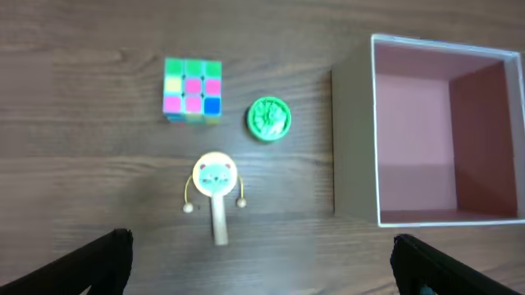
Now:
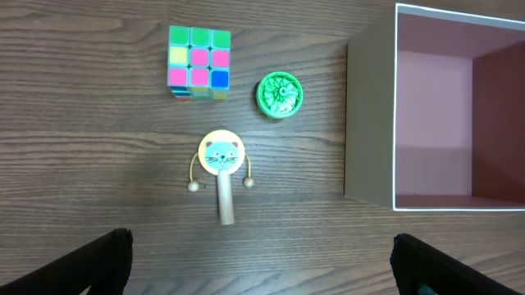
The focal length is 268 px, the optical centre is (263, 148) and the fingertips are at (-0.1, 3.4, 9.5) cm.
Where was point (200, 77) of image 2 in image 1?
[194, 104]
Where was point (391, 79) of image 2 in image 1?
[370, 103]
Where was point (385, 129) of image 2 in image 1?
[366, 149]
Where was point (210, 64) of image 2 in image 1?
[203, 92]
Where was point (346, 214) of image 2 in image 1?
[337, 231]
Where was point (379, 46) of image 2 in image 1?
[358, 73]
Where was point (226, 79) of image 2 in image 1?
[218, 106]
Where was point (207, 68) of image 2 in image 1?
[200, 96]
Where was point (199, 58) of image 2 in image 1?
[193, 87]
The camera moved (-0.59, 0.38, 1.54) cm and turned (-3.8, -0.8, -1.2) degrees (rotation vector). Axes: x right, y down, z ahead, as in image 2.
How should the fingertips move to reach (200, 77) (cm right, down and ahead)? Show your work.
Match in image 1: (194, 104)
Lens distortion: small
Without the rotation = (194, 104) rotated by (3.8, 0.8, 1.2) degrees = (198, 84)
Disparity in y = 84 - 77 = 7 px, too small to triangulate
Depth ≈ 24.6 cm
Right of the camera = (x - centre x) · depth / focal length = (200 - 263) · 24.6 / 268 = -5.8 cm
Down from the camera = (y - centre y) · depth / focal length = (77 - 148) · 24.6 / 268 = -6.5 cm
Offset = (right, down, depth) - fingertips = (-5.8, -6.5, 24.6) - (-0.1, 3.4, 9.5) = (-5.7, -9.9, 15.1) cm
Between the fingers? no
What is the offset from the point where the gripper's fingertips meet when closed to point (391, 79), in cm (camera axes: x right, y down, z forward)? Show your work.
Match in image 1: (370, 103)
Lens distortion: small
Without the rotation = (370, 103) rotated by (3.8, 0.8, 1.2) degrees = (377, 87)
Disparity in x = 377 - 391 = -14 px
Pixels from centre = 377 - 263 = 114 px
Depth = (focal length · move right - pixels from centre · move ahead) / disparity = (268 · (-0.59) - 114 · 1.54) / (-14) = (-158.12 - 175.56) / (-14) = -333.68 / (-14) = 23.8 cm
Right of the camera = (x - centre x) · depth / focal length = (391 - 263) · 23.8 / 268 = 11.4 cm
Down from the camera = (y - centre y) · depth / focal length = (79 - 148) · 23.8 / 268 = -6.1 cm
Offset = (right, down, depth) - fingertips = (11.4, -6.1, 23.8) - (-0.1, 3.4, 9.5) = (11.5, -9.5, 14.3) cm
Between the fingers? no
